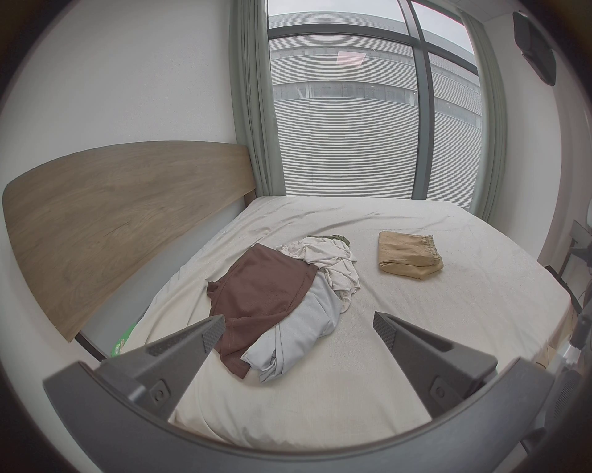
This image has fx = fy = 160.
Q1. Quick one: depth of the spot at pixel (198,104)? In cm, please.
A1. 64.5

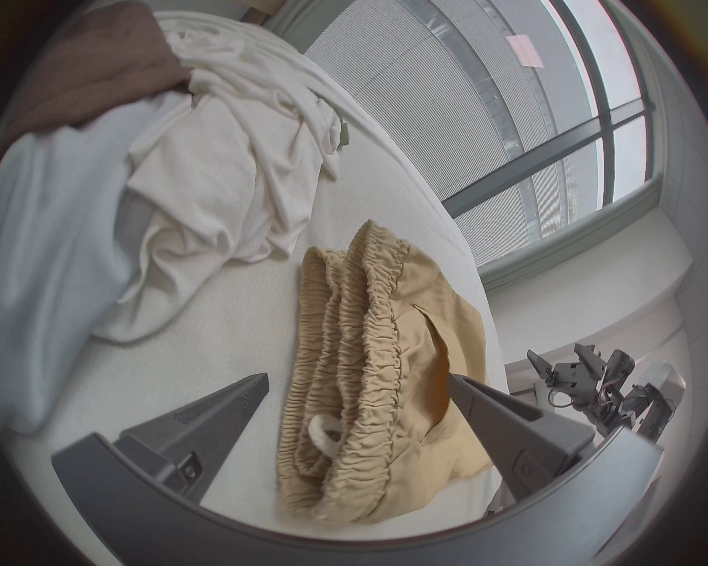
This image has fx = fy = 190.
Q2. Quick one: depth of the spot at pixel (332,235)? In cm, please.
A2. 16.4

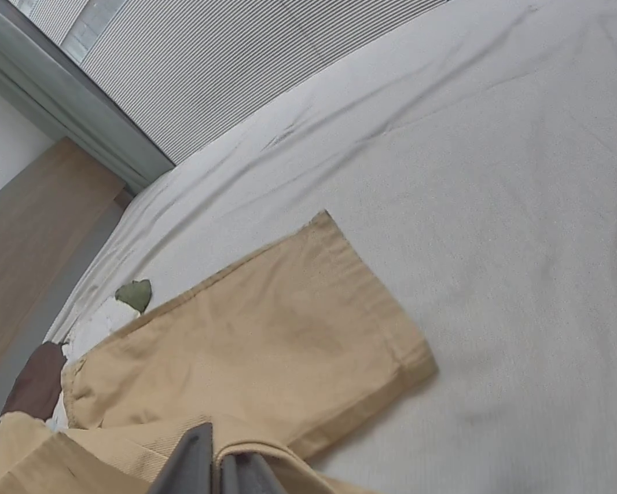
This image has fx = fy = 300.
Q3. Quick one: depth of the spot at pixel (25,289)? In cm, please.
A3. 71.7

